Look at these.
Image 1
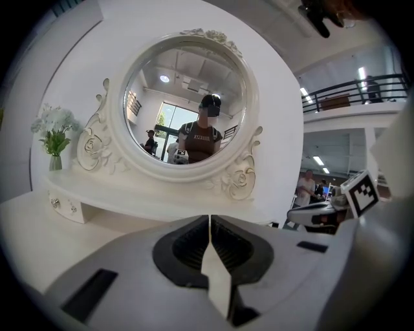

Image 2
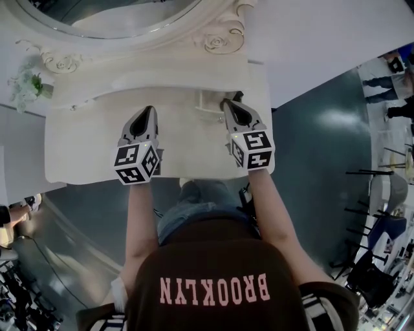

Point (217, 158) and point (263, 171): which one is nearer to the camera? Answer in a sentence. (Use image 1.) That's point (217, 158).
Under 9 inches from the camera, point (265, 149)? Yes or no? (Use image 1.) No.
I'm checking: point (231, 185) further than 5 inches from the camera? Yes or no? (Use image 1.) Yes.
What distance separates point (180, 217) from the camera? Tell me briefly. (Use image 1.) 7.6 inches.
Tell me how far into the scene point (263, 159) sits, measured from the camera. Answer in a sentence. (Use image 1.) It's about 17.4 inches away.
